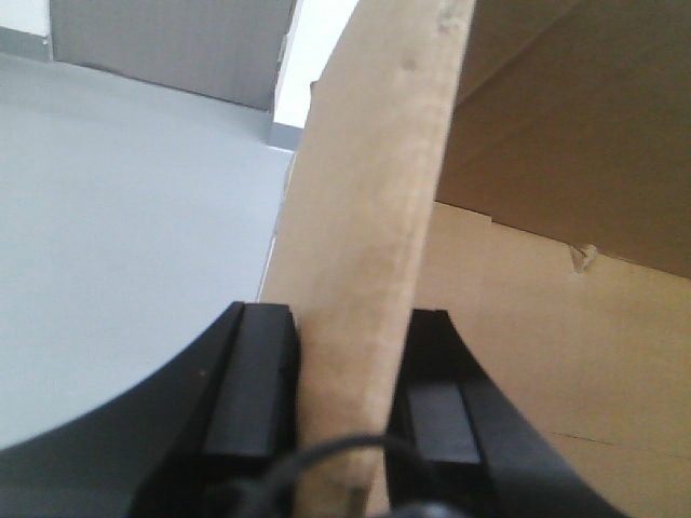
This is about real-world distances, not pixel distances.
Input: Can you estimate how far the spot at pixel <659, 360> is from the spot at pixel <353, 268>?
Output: I'd say 364 millimeters.
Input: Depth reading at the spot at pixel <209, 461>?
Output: 73 millimeters or so.
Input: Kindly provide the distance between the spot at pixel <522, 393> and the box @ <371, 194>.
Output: Looks like 294 millimeters.
